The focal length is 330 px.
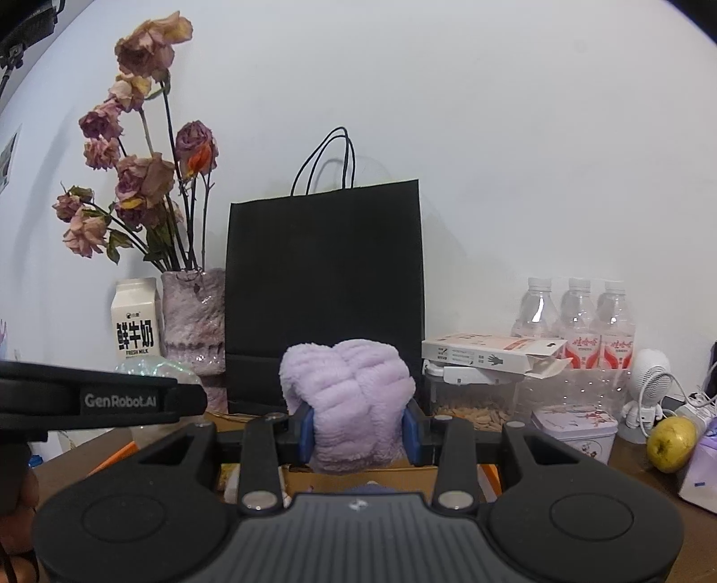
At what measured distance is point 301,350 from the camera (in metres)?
0.149

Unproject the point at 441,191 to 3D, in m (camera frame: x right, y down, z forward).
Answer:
(0.115, -0.184, 0.429)

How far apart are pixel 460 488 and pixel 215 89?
717mm

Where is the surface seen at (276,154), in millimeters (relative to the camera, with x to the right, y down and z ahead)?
(-133, -271, 476)

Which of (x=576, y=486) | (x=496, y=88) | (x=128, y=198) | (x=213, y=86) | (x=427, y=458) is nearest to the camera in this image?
(x=576, y=486)

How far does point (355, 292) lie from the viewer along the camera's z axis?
1.175 ft

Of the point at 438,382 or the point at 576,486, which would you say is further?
the point at 438,382

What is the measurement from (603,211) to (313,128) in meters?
0.461

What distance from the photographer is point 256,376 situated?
40.1 cm

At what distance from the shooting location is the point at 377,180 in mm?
448

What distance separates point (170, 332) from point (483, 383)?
403 mm

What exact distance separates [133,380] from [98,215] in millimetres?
421

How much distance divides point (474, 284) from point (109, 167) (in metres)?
0.588

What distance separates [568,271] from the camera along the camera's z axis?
400 mm

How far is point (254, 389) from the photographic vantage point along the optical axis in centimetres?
40.4

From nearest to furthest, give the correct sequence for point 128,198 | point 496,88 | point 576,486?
point 576,486 → point 128,198 → point 496,88

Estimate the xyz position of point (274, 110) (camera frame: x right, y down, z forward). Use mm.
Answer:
(-144, -360, 468)

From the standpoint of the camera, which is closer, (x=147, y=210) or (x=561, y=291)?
(x=147, y=210)

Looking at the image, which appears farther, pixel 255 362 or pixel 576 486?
pixel 255 362

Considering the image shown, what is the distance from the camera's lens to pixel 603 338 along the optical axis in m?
0.361

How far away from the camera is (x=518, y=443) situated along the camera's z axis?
3.01 inches

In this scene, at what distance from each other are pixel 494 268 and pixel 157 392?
1.395 ft

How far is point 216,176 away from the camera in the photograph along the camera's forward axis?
0.505 metres
